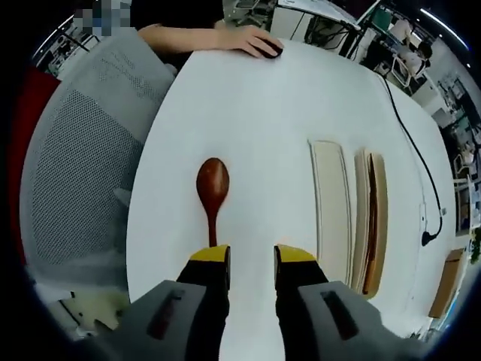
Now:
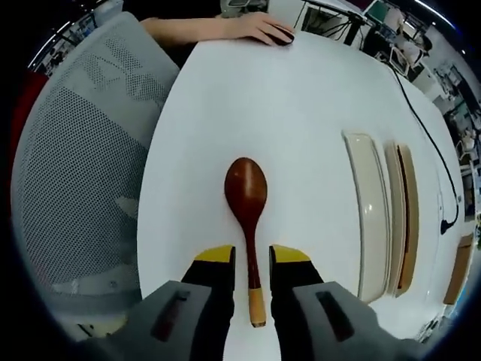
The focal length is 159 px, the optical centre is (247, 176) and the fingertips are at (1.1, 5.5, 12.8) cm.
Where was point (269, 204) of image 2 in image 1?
[230, 199]
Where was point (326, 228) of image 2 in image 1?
[281, 225]
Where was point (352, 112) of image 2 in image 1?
[323, 121]
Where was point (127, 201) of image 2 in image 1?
[121, 191]
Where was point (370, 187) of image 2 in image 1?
[331, 192]
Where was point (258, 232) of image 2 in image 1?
[219, 220]
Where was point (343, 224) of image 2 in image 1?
[298, 223]
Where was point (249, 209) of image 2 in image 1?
[214, 202]
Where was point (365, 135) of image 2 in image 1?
[333, 143]
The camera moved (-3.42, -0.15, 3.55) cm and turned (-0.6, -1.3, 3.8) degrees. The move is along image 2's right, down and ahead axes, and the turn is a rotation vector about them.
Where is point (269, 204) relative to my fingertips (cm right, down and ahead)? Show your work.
Same point in image 1: (230, 199)
Lens distortion: small
Without the rotation = (230, 199) rotated by (0.6, 1.3, -3.8) degrees = (235, 198)
Disparity in x = 235 - 269 = -34 px
Pixels from centre = 235 - 247 = -12 px
Depth = (focal length · move right - pixels from centre · move ahead) / disparity = (159 · (-3.42) - (-12) · 3.55) / (-34) = (-543.78 - (-42.6)) / (-34) = -501.18 / (-34) = 14.7 cm
Right of the camera = (x - centre x) · depth / focal length = (269 - 247) · 14.7 / 159 = 2.0 cm
Down from the camera = (y - centre y) · depth / focal length = (204 - 176) · 14.7 / 159 = 2.6 cm
From the fingertips = (right, down, depth) - fingertips = (2.0, 2.6, 14.7) - (1.1, 5.5, 12.8) = (0.9, -2.9, 1.9) cm
Would closing now pinch that exact spot? no
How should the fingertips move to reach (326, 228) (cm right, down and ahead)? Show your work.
Same point in image 1: (281, 225)
Lens distortion: too large to triangulate
Depth by eye ≈ 14.6 cm
Right of the camera ≈ 8.3 cm
Down from the camera ≈ 5.5 cm
From the fingertips = (right, down, depth) - fingertips = (8.3, 5.5, 14.6) - (1.1, 5.5, 12.8) = (7.2, 0.0, 1.8) cm
Would closing now pinch that exact spot? no
